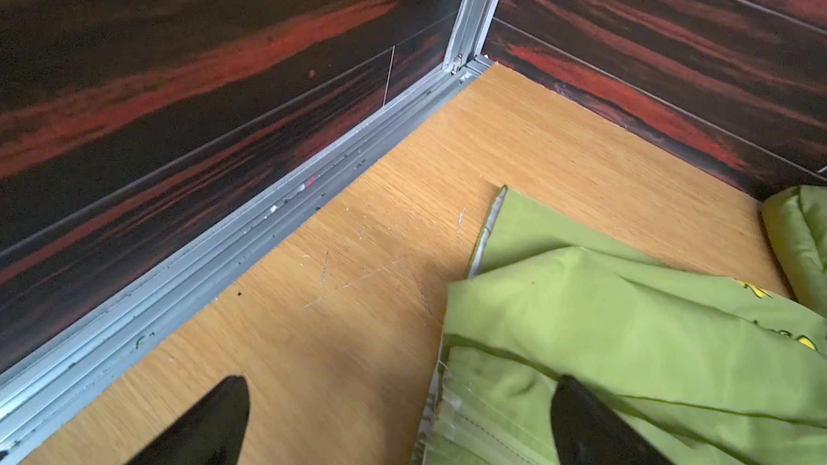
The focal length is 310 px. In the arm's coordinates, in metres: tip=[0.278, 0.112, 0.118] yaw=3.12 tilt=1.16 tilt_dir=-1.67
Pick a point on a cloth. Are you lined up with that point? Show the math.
Cloth: at (700, 353)
Going straight down, the gripper lands at: (359, 443)
Offset right in the image ≈ 0.233 m
Offset up in the image ≈ 0.048 m
Image right, in the arm's axes = (cos(yaw), sin(yaw)) = (cos(3.12), sin(3.12)) = (-1.000, 0.022)
Image up, in the arm's axes = (-sin(yaw), cos(yaw)) = (-0.022, -1.000)
Move = offset right × image right + offset up × image up = 0.233 × (-1.000, 0.022) + 0.048 × (-0.022, -1.000) = (-0.234, -0.043) m
New position = tip + move = (0.278, 0.112) + (-0.234, -0.043) = (0.044, 0.069) m
Distance to move = √((-0.234)² + (-0.043)²) = 0.238 m
Lined up (within 0.02 m)? 0.238 ≥ 0.02, so no
